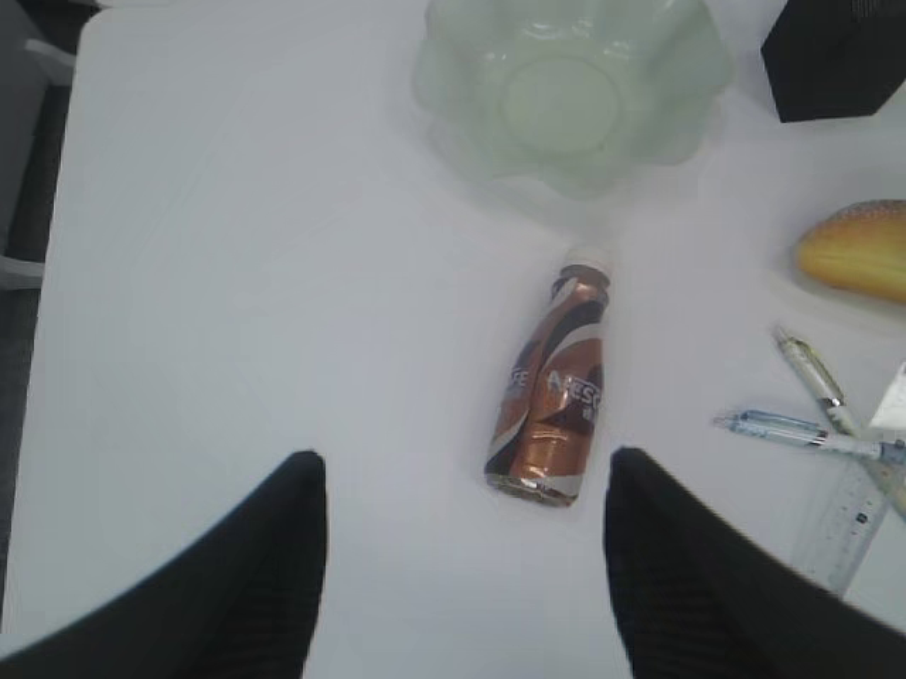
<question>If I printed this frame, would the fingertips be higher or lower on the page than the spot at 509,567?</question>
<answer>In the frame, the fingertips appear higher than the spot at 509,567.</answer>
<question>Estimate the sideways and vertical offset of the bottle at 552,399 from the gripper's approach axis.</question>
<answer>The sideways and vertical offset from the gripper's axis to the bottle at 552,399 is 5.3 centimeters right and 11.5 centimeters down.</answer>
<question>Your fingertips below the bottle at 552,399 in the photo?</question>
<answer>Yes.</answer>
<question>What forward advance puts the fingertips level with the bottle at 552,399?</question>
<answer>The bottle at 552,399 lies ahead of the gripper tips, along the gripper axis, by 25.4 centimeters.</answer>
